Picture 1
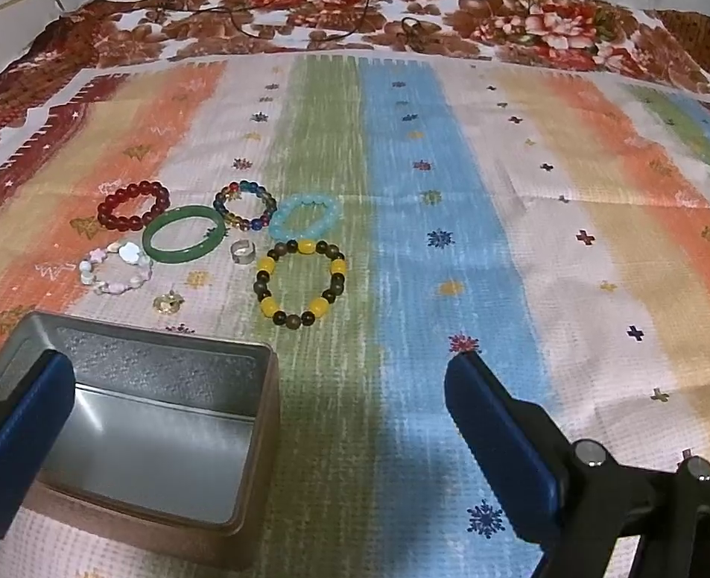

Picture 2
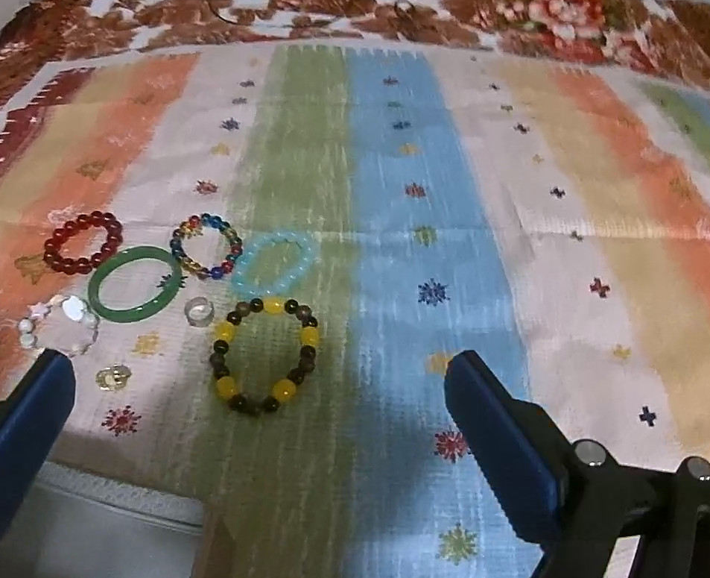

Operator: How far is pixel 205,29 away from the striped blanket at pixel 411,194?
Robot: 55.6 cm
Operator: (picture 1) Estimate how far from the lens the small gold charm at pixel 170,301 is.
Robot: 31.7 cm
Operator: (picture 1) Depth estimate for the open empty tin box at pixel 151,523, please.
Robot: 14.6 cm
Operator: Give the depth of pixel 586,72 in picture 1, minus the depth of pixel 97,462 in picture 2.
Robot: 51.9 cm
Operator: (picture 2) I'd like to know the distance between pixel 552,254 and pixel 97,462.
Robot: 36.1 cm
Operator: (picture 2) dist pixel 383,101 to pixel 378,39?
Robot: 22.6 cm
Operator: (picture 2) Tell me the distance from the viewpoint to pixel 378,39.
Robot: 66.3 cm
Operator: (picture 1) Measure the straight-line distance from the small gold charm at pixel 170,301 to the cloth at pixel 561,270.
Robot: 31.2 cm
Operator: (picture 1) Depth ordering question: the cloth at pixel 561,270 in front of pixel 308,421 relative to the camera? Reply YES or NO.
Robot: NO
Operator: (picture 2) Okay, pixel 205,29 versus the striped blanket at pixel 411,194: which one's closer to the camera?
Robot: the striped blanket at pixel 411,194
